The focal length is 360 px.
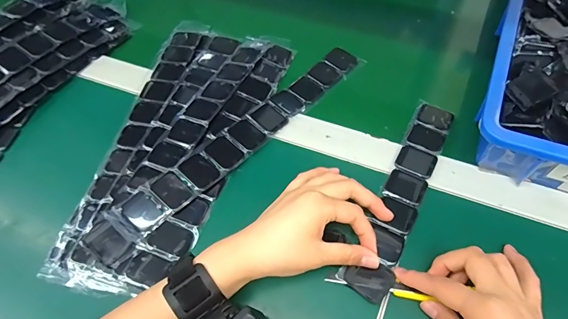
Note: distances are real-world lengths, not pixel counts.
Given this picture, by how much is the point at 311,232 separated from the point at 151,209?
0.164m

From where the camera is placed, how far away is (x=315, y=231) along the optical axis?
298 millimetres

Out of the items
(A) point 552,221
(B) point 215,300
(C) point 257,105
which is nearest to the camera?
(B) point 215,300

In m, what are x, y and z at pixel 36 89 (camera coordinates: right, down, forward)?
(-0.297, -0.085, 0.472)

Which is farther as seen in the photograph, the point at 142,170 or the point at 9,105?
the point at 9,105

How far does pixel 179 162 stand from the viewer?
385mm

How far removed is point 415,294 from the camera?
0.297 meters

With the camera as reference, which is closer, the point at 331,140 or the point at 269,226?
the point at 269,226

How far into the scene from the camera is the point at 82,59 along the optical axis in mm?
500

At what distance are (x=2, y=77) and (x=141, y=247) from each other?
0.291 metres

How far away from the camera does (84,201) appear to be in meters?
0.386

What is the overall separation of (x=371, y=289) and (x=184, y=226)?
0.189 metres

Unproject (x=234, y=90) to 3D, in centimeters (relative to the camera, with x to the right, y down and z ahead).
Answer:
(-5.6, -8.1, 43.3)

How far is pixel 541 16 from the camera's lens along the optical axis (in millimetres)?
379

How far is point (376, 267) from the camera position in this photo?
0.309m

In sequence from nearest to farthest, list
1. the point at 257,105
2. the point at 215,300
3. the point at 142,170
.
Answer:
the point at 215,300
the point at 142,170
the point at 257,105

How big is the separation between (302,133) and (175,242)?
0.175m

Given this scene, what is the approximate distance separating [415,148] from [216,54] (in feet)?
0.950

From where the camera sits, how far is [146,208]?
0.361 m

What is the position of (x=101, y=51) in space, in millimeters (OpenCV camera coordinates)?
(-241, -143, 513)

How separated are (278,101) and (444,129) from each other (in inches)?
7.65

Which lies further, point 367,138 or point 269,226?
point 367,138

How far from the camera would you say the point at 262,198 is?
0.392 metres
